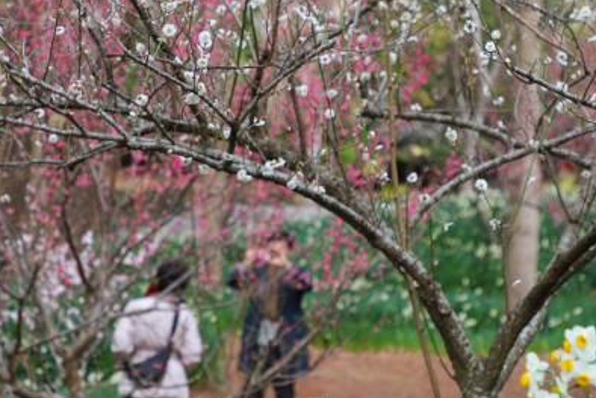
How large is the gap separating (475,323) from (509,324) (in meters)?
9.34

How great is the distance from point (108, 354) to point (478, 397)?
22.0 ft

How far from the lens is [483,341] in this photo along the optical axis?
11915 mm

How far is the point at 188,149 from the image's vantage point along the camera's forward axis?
11.1ft

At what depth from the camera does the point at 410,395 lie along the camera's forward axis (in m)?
11.0

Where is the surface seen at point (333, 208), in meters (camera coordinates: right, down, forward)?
(0.10, 0.03, 3.64)

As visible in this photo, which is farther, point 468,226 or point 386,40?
point 468,226

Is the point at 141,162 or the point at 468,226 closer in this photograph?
the point at 141,162

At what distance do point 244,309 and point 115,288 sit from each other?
3.90 ft

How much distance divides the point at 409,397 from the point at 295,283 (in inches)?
131

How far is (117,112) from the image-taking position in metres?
3.88

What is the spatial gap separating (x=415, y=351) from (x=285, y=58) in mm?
8818

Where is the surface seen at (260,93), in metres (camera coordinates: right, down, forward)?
(-0.10, -0.29, 3.31)

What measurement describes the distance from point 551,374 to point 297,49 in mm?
1334

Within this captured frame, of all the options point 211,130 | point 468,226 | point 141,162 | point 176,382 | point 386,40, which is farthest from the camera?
point 468,226

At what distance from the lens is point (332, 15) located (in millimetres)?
4847

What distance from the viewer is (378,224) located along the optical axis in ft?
12.3

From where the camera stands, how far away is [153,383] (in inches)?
264

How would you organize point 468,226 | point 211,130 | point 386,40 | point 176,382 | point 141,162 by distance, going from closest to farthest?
point 211,130, point 386,40, point 176,382, point 141,162, point 468,226

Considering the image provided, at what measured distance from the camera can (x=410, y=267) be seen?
368cm

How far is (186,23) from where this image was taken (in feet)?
12.3

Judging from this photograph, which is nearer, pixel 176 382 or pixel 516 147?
pixel 516 147

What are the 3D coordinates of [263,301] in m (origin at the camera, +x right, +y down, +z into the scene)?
(-0.22, 0.66, 7.83)
